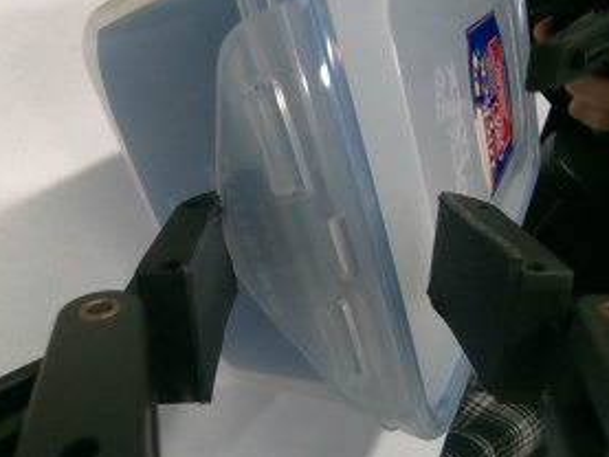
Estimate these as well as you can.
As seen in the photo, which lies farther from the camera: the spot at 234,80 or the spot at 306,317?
the spot at 306,317

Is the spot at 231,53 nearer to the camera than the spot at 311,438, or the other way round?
the spot at 231,53

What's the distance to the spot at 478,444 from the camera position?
roughly 27.1 centimeters

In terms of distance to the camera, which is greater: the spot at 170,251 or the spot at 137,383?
the spot at 170,251

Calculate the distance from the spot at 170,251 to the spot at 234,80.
roughly 3.6 centimeters

